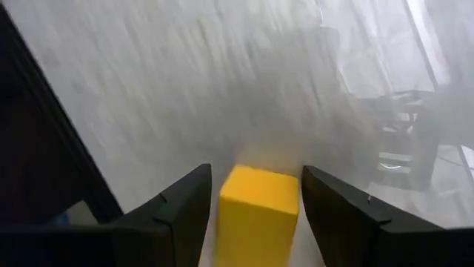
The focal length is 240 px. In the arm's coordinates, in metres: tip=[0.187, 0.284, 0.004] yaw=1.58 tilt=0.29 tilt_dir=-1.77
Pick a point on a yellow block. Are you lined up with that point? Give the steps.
Yellow block: at (258, 211)
Where the gripper would land: (260, 176)
Gap right in the image ≈ 0.004 m
Gap up in the image ≈ -0.003 m
Image right, in the arm's axes = (cos(yaw), sin(yaw)) = (cos(1.58), sin(1.58)) = (-0.009, 1.000)
Image up, in the arm's axes = (-sin(yaw), cos(yaw)) = (-1.000, -0.009)
Move = gap right × image right + gap up × image up = 0.004 × (-0.009, 1.000) + (-0.003) × (-1.000, -0.009) = (0.003, 0.004) m
Target = tip + move = (0.187, 0.284) + (0.003, 0.004) = (0.190, 0.288) m
Distance to move = √(0.003² + 0.004²) = 0.005 m
Lined up (within 0.02 m)? 0.005 < 0.02, so yes
